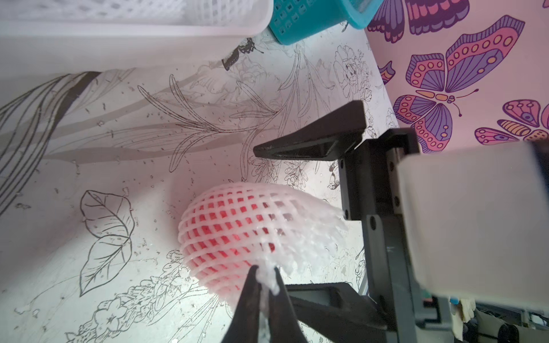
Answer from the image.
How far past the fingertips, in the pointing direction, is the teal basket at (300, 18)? 202 millimeters
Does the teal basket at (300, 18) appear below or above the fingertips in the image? above
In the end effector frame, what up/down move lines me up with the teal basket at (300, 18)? 132 millimeters up
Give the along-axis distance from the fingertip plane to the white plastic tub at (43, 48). 53 millimeters
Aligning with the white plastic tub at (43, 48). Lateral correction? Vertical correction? 116 millimeters to the left, then 95 millimeters up
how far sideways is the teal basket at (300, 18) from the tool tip 40 millimeters to the right
